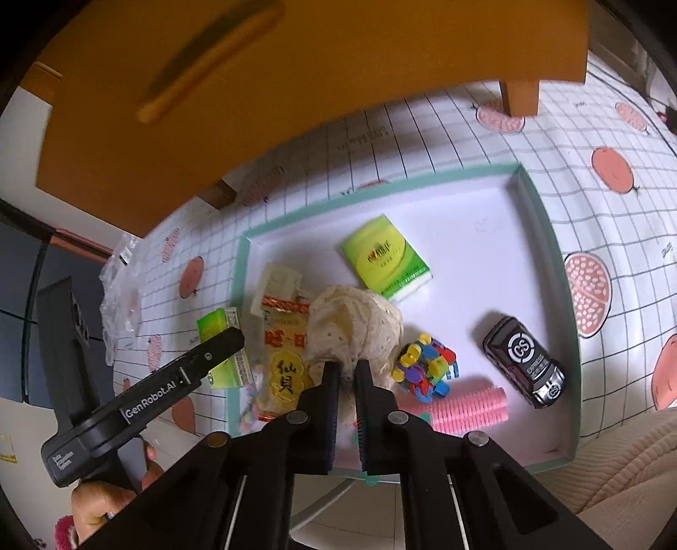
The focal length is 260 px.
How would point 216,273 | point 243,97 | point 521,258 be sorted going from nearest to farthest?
point 243,97 < point 521,258 < point 216,273

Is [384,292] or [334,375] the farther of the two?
[384,292]

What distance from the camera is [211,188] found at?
32.6cm

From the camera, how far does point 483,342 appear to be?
0.562 ft

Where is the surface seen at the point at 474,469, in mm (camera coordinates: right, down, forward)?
(35, 47, 53)

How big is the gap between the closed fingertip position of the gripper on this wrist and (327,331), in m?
0.022

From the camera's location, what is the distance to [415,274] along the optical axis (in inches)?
7.47

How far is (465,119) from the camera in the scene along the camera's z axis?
0.225 metres

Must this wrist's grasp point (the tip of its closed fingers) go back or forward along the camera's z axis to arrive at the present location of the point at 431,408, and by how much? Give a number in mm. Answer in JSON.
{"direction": "forward", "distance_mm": 38}

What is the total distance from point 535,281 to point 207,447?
0.229m

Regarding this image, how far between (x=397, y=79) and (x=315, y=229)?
0.612 ft

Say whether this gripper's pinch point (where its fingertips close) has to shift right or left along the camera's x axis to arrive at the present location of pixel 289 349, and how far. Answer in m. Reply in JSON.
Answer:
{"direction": "left", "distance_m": 0.045}

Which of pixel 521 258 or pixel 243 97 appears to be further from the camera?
pixel 521 258

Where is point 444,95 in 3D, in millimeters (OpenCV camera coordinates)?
(130, -261, 244)

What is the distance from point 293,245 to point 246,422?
0.670 ft

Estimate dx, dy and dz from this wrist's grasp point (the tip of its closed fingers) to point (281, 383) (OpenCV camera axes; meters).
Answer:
(-0.053, 0.036, 0.076)

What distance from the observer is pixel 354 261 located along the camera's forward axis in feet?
0.708

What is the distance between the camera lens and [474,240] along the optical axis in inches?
7.82

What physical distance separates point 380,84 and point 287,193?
0.226 metres

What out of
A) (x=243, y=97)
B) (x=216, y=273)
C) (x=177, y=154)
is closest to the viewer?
(x=243, y=97)

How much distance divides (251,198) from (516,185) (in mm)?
339

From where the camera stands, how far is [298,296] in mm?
245

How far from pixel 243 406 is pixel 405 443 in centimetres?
24.1

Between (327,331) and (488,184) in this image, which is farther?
(488,184)

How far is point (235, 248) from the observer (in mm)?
339

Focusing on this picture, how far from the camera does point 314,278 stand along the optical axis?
0.260 metres

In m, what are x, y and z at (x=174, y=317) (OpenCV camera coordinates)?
(-0.293, 0.034, 0.381)
